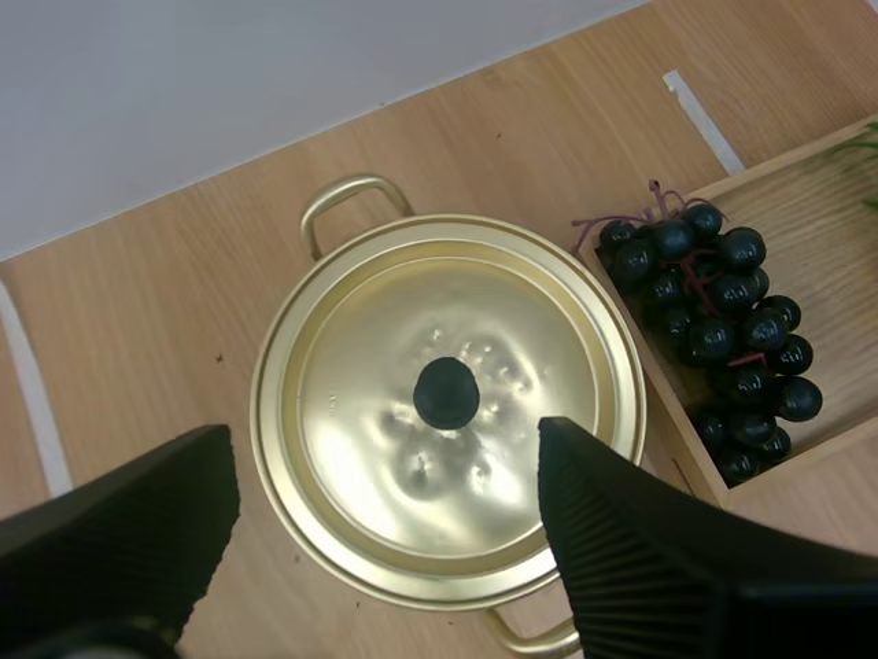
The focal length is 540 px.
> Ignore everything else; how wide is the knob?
Something like 2.6 cm.
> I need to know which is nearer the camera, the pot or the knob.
The knob is nearer.
